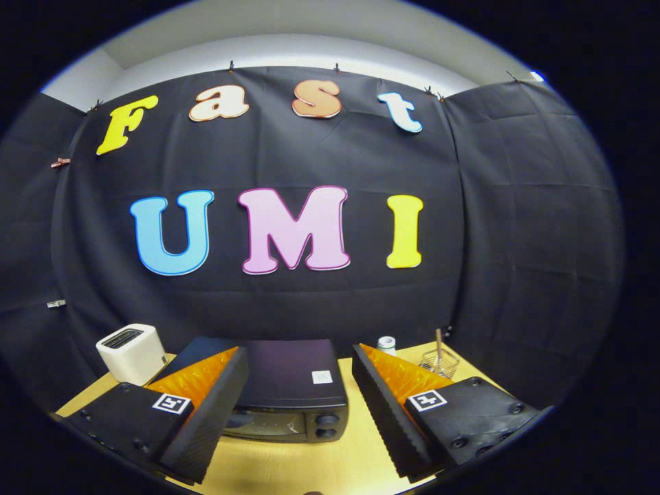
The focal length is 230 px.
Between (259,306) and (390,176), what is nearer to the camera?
(259,306)

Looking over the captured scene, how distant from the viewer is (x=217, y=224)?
27.68 inches

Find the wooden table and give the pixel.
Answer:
(296, 467)

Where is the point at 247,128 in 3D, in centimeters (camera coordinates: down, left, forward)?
(-52.7, 29.7, 70.7)

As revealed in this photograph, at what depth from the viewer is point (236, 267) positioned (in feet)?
2.383

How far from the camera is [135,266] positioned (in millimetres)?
614

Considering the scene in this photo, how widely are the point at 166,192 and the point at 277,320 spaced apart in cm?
69.0

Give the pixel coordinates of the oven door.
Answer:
(268, 425)

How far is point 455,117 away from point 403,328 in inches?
50.34

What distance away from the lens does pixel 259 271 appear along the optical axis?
0.745 meters

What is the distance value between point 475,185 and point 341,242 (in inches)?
29.22

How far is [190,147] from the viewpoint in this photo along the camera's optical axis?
0.656 meters

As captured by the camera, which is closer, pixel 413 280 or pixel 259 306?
pixel 259 306

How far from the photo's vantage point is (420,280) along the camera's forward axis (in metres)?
0.904

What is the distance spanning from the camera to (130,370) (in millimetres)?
327

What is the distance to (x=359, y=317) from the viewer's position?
84.3 cm

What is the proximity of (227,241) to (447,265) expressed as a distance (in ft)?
3.040

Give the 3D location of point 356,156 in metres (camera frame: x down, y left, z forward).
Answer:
(-0.408, -0.112, 0.814)
